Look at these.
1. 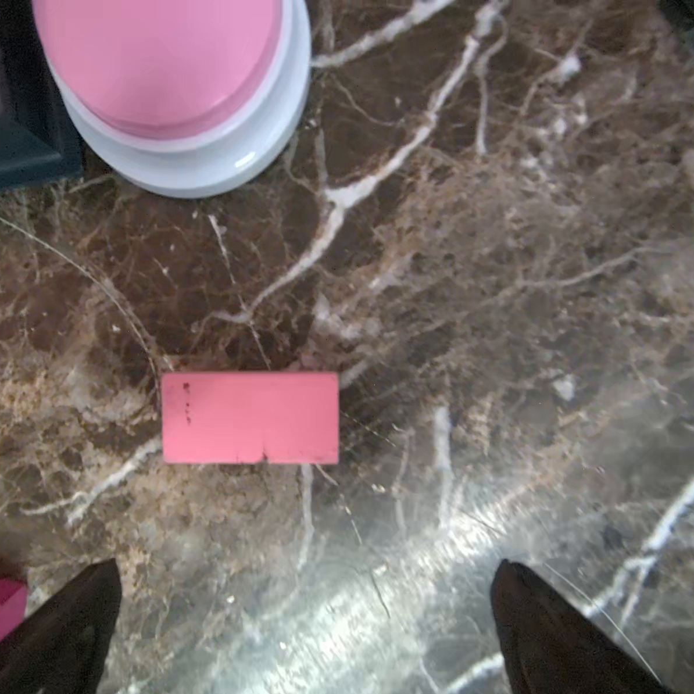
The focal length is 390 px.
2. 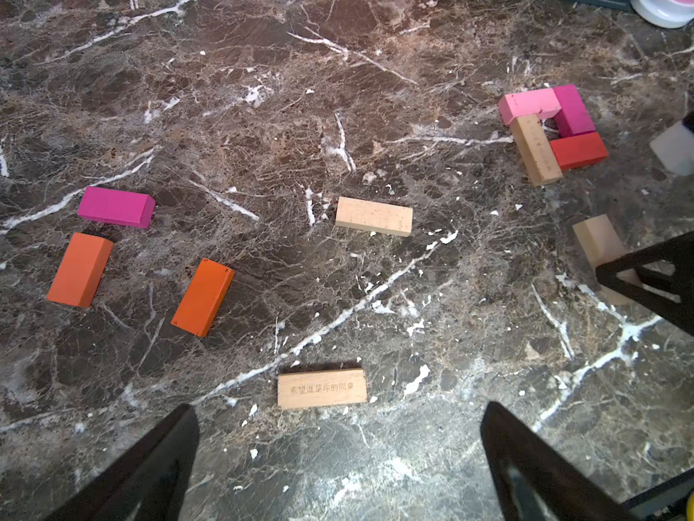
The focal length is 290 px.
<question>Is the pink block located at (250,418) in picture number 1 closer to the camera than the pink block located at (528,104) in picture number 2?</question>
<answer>yes</answer>
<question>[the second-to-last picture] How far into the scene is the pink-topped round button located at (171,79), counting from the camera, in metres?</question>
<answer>0.111m</answer>
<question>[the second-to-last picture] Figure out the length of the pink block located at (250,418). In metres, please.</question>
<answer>0.061m</answer>
